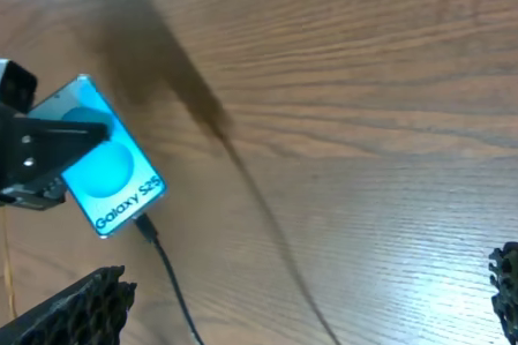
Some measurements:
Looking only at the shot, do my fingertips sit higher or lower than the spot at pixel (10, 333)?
higher
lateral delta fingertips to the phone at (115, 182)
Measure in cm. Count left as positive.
+15.5
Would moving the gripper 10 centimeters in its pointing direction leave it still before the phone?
yes
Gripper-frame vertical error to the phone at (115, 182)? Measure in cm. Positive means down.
+8.7
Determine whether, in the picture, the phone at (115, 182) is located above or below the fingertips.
above
